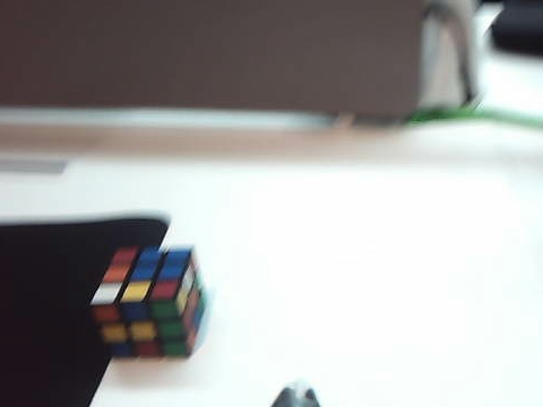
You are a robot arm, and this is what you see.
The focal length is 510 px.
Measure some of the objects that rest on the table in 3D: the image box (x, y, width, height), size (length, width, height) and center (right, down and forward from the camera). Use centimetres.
1. rubik's cube: [90, 248, 115, 109]; [6.0, 5.3, 5.8]; [-8.1, 7.4, 39.3] cm

